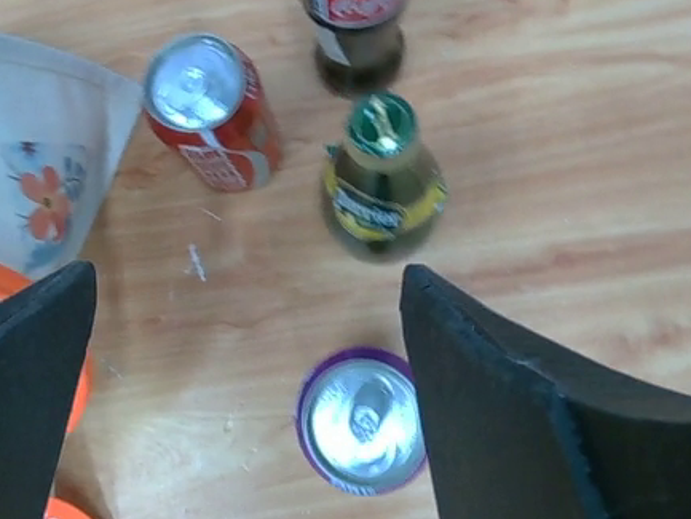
> If the gripper were directly over the purple can at column 358, row 414 but should be over the red can at column 205, row 103, which way should it shift to correct the error, right or left?
Left
> Seen by the camera, which item is not farther left, the red can at column 205, row 103 or the purple can at column 358, row 414?
The purple can
